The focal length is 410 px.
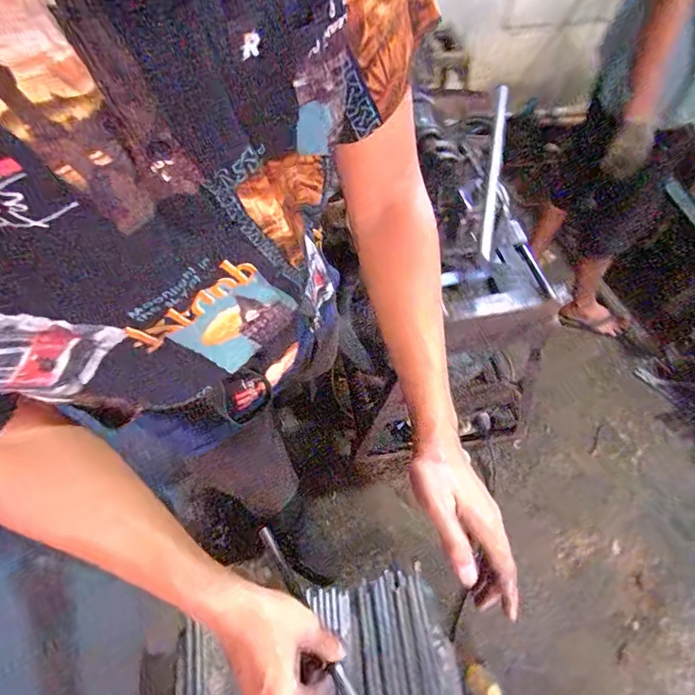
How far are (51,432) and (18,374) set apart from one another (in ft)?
0.337

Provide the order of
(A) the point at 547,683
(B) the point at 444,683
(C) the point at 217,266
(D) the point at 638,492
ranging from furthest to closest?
1. (D) the point at 638,492
2. (A) the point at 547,683
3. (B) the point at 444,683
4. (C) the point at 217,266

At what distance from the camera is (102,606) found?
2.651ft

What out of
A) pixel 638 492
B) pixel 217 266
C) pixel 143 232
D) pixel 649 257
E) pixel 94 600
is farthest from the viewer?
pixel 649 257

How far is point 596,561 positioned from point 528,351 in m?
0.620

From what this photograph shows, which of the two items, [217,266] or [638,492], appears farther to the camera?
[638,492]

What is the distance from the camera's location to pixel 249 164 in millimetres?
258

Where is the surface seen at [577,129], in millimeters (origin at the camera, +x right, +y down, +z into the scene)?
(1027, -975, 1779)

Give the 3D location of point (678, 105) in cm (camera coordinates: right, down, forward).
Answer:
(78.6, -57.5, 93.7)

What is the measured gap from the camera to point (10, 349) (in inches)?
9.93

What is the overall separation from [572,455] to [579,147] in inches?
52.40

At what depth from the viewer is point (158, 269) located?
26.8 centimetres

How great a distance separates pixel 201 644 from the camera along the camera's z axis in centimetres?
77.2

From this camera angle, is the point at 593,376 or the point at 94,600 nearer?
the point at 94,600

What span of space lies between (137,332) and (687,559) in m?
1.488

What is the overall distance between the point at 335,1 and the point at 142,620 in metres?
1.077

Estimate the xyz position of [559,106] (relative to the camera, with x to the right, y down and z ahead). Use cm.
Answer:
(97.7, -110.8, 183.7)

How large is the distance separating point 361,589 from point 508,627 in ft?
1.869

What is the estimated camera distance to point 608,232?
1499 mm

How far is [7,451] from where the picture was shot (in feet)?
1.051

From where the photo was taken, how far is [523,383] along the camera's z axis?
128.0cm

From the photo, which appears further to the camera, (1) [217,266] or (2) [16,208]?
(1) [217,266]

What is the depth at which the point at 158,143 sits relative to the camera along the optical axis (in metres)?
0.215
